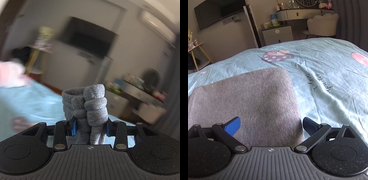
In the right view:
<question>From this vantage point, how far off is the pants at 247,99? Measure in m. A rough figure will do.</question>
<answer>0.21 metres</answer>
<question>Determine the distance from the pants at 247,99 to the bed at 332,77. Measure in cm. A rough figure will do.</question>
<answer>23 centimetres</answer>
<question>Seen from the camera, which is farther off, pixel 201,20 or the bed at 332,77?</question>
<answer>Pixel 201,20</answer>
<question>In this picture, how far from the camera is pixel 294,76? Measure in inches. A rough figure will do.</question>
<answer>12 inches</answer>
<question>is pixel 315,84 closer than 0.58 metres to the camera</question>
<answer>Yes</answer>
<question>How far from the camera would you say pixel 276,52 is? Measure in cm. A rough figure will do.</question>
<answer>45 centimetres</answer>
